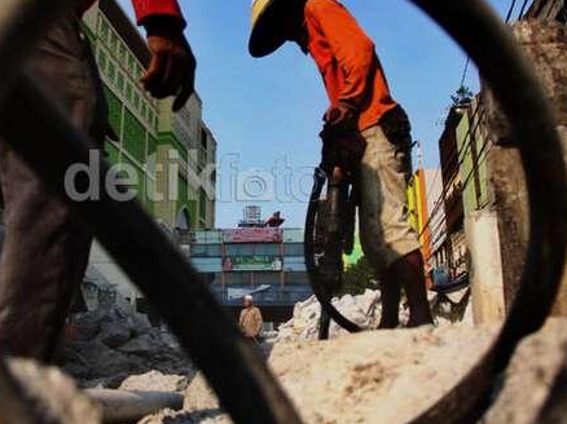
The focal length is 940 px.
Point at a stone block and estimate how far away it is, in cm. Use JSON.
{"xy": [552, 75], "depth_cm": 335.9}
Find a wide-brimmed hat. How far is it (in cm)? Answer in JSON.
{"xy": [273, 14], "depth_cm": 427.2}
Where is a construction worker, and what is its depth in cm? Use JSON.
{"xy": [355, 131], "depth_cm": 388.5}
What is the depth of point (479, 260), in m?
4.403
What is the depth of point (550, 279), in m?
1.998
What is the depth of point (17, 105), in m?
1.871
